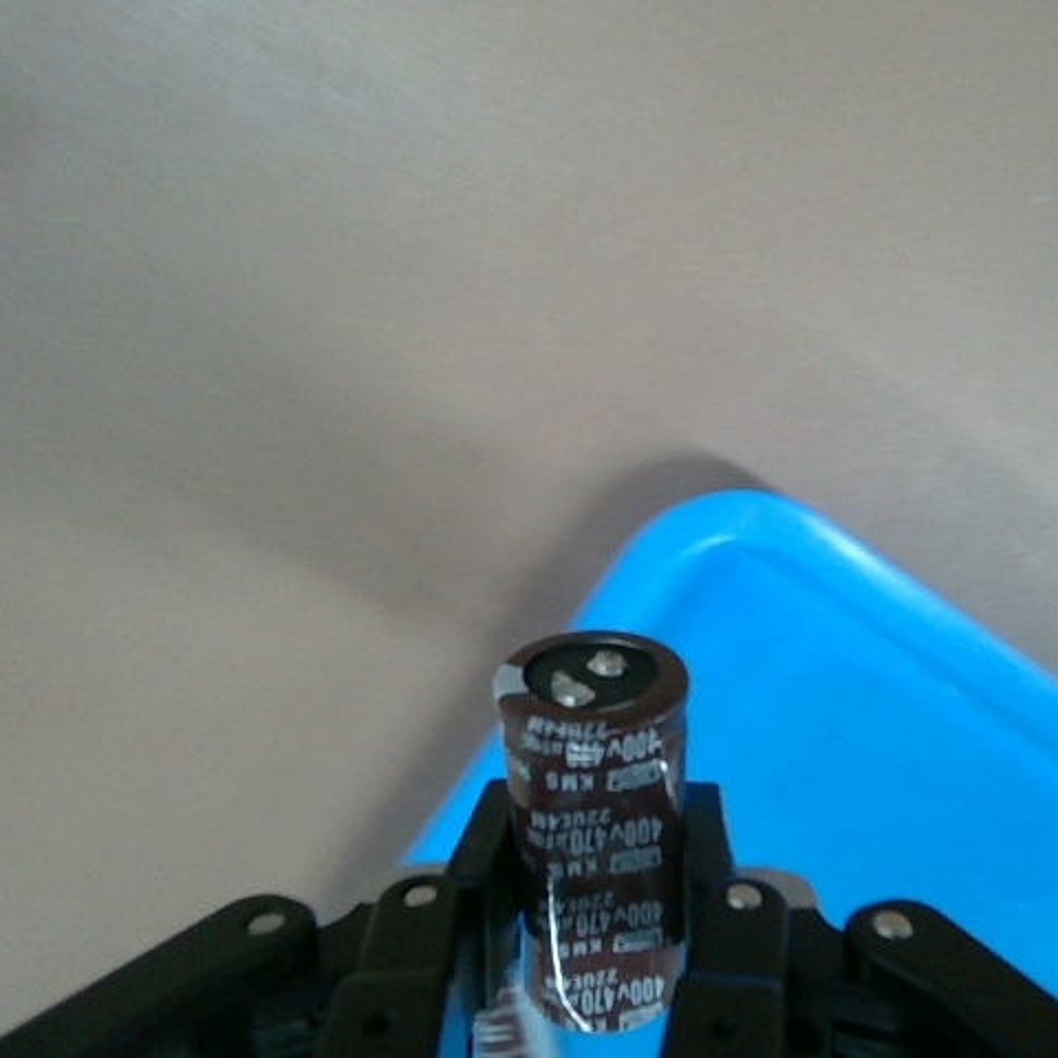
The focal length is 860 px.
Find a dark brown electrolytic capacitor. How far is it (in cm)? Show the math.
Location: (594, 818)
Edges: (516, 832), (682, 832)
Apparent size = 682 − 516 = 166 px
True size ≈ 2.5 cm
Distance = focal length × true size ÷ apparent size = 860 × 2.5 ÷ 166 = 13.0 cm
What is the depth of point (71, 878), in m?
0.284
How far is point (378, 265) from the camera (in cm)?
23.8
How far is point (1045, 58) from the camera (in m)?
0.230
